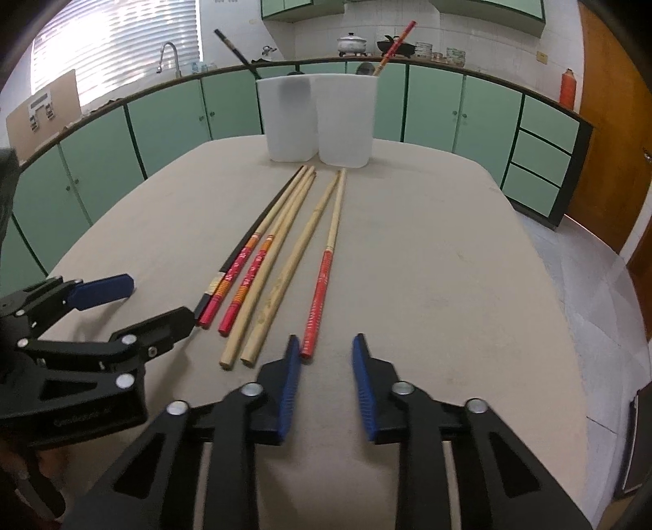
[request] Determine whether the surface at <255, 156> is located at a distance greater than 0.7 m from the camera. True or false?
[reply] False
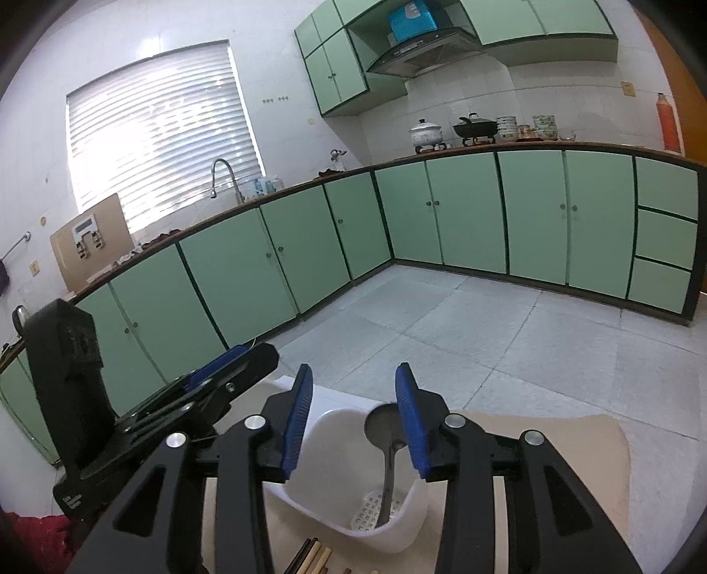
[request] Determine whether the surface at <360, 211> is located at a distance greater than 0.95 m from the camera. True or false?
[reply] True
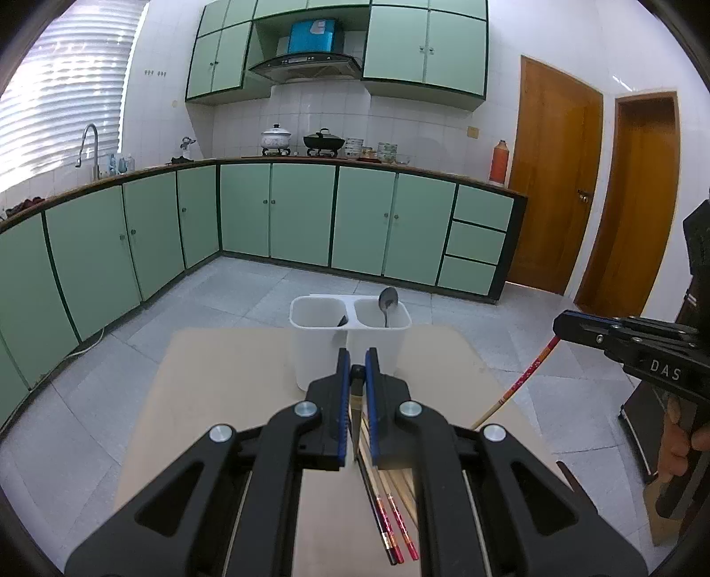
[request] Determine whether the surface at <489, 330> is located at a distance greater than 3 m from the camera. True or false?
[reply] False
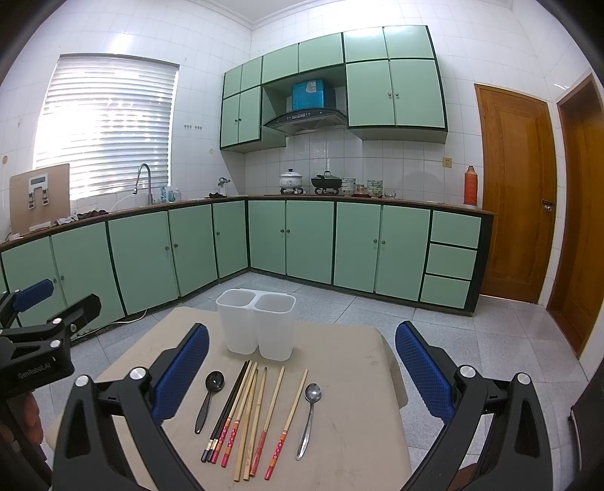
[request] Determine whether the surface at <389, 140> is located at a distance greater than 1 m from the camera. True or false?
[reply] True
